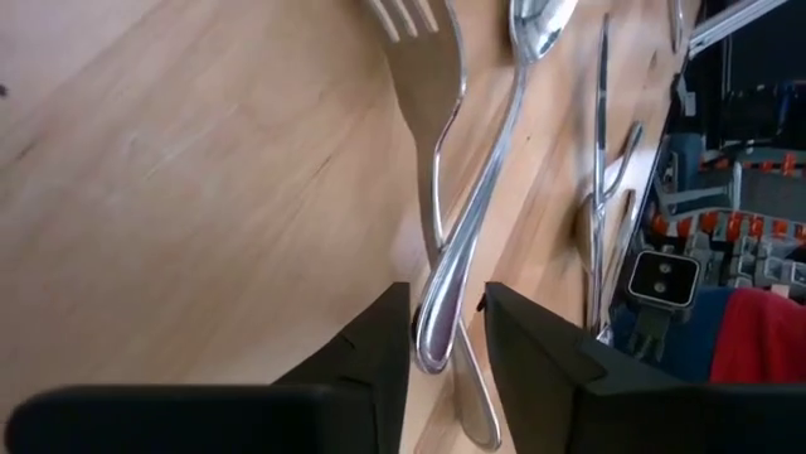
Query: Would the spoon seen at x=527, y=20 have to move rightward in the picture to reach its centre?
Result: no
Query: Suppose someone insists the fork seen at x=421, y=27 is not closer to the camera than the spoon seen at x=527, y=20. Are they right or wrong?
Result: wrong
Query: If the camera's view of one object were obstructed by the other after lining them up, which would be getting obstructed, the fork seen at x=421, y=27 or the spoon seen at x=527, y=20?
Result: the spoon
